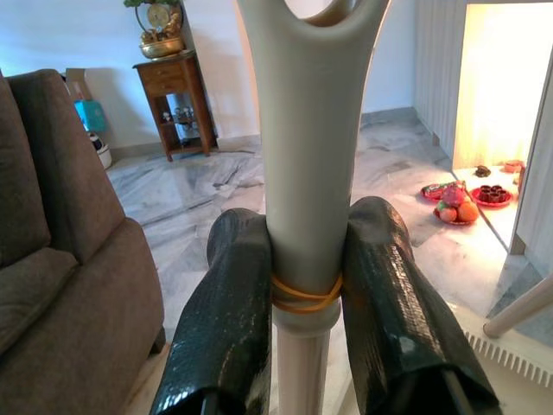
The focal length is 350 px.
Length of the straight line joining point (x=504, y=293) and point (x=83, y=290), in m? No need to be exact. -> 1.16
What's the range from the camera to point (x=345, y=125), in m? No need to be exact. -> 0.07
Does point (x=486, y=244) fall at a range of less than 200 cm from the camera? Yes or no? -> yes
